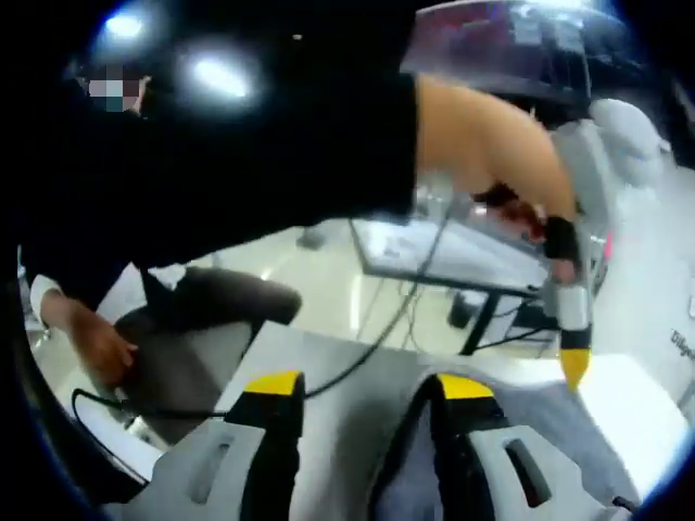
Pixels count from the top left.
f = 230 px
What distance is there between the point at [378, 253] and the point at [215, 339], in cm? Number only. 39.7
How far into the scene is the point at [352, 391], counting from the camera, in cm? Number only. 19.6
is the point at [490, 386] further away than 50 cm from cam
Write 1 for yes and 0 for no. 0
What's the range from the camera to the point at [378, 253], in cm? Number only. 22.0
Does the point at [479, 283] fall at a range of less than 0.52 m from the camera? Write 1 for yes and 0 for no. 1
